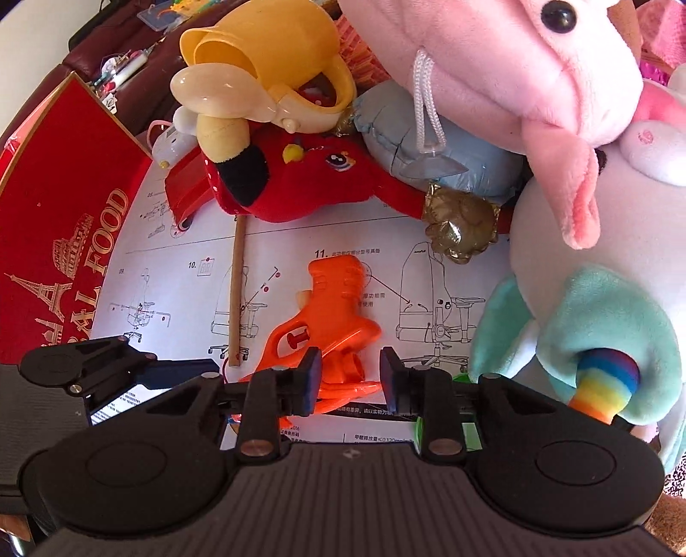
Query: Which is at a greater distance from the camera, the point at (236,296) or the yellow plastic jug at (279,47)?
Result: point at (236,296)
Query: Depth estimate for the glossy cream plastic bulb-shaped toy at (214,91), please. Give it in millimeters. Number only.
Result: 129
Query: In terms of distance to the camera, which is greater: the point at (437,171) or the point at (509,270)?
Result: point at (509,270)
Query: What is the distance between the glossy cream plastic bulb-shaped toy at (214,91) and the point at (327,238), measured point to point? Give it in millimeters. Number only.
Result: 133
